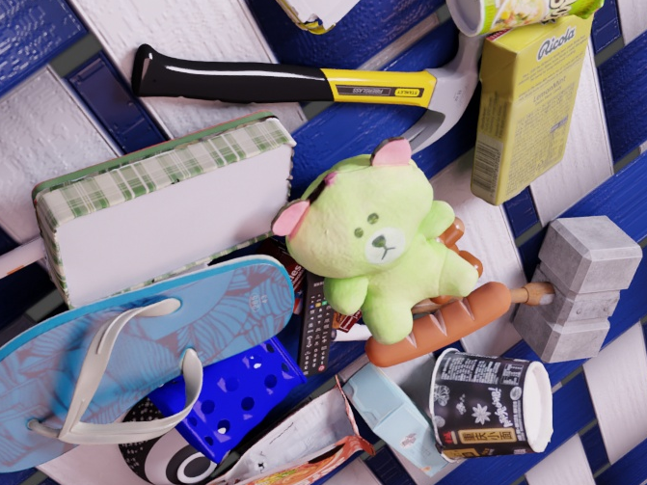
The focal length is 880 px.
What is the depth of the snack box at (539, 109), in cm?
84.3
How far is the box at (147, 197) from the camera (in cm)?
70.1
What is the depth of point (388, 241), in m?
0.738
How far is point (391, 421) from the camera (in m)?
1.026
